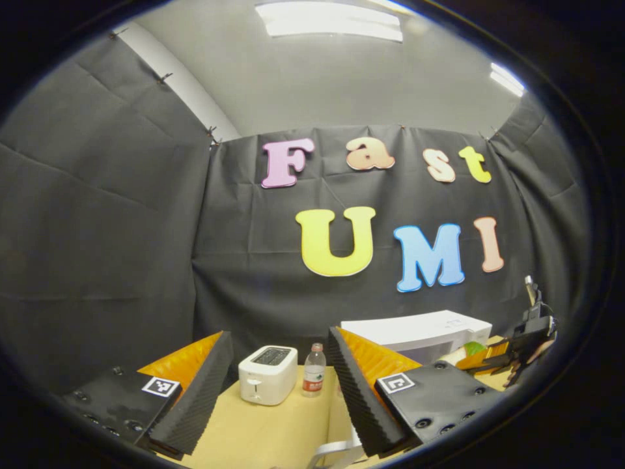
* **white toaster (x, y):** <267, 373>
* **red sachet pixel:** not in this picture
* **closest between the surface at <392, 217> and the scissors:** not found
